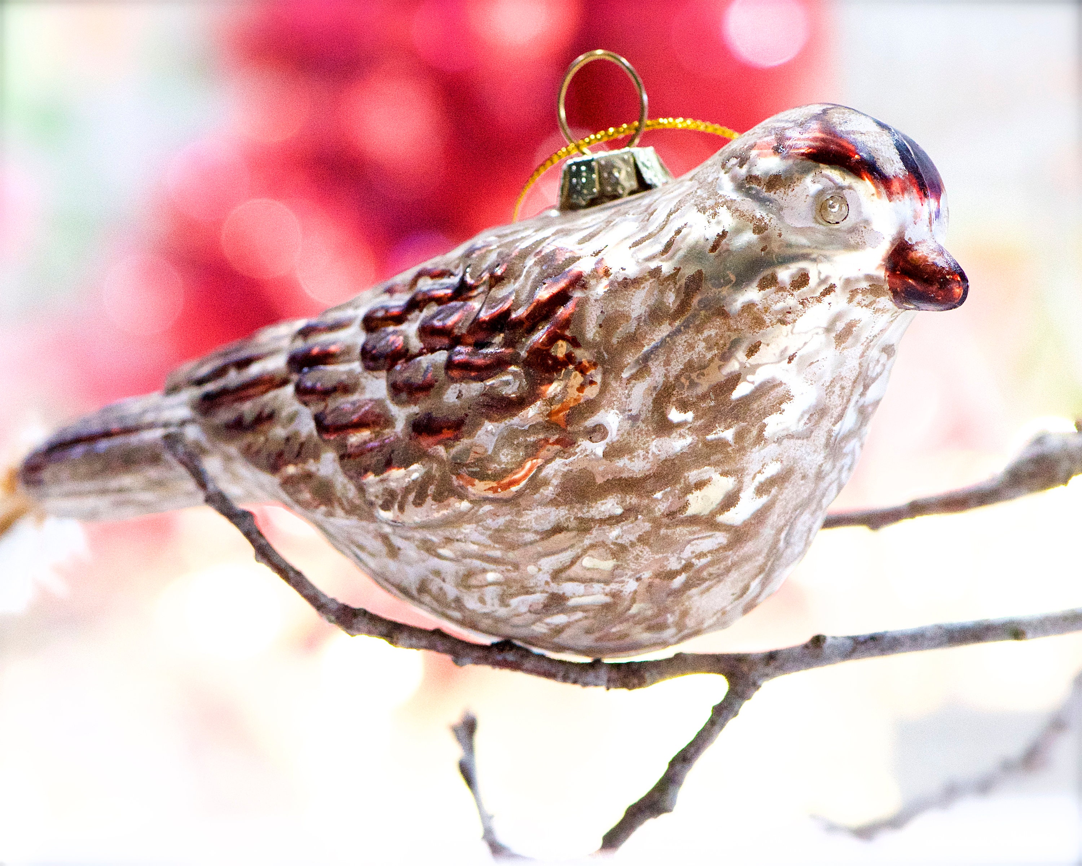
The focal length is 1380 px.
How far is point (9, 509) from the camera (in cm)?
21.4
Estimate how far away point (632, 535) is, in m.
0.159
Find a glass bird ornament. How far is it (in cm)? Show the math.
Pixel: (571, 397)
Endpoints: (45, 508), (961, 280)
Span in the image = √((961 - 45)² + (508 - 280)²) = 944 px
Actual span ≈ 10.9 cm
Depth = focal length · actual span / span in the image = 1380 · 10.9 / 944 = 15.9 cm
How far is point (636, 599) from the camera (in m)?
0.164
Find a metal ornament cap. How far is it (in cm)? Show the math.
Pixel: (610, 176)
Endpoints: (559, 189), (663, 163)
Span in the image = √((663 - 559)² + (189 - 163)²) = 107 px
Actual span ≈ 1.4 cm
Depth = focal length · actual span / span in the image = 1380 · 1.4 / 107 = 18.1 cm
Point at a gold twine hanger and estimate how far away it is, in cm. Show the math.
Pixel: (610, 131)
Endpoints: (515, 200), (727, 127)
Span in the image = √((727 - 515)² + (200 - 127)²) = 224 px
Actual span ≈ 3.0 cm
Depth = focal length · actual span / span in the image = 1380 · 3.0 / 224 = 18.5 cm
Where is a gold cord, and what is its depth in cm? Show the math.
Pixel: (617, 134)
Endpoints: (519, 193), (738, 132)
Span in the image = √((738 - 519)² + (193 - 132)²) = 227 px
Actual span ≈ 3.1 cm
Depth = focal length · actual span / span in the image = 1380 · 3.1 / 227 = 18.8 cm
